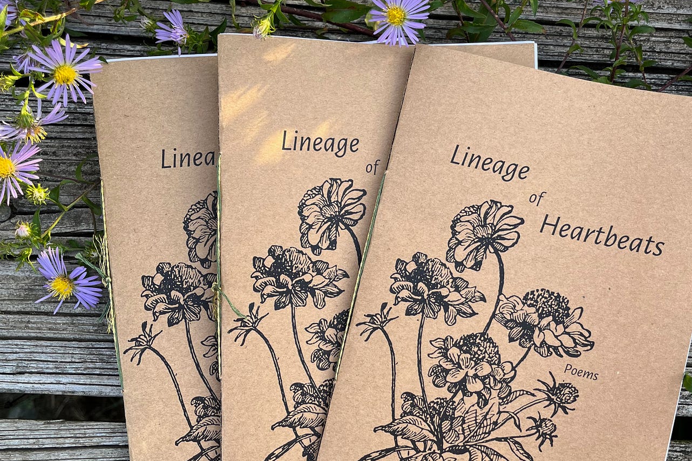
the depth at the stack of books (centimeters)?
about 41.3 cm
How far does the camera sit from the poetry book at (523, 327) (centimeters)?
about 40.9 cm
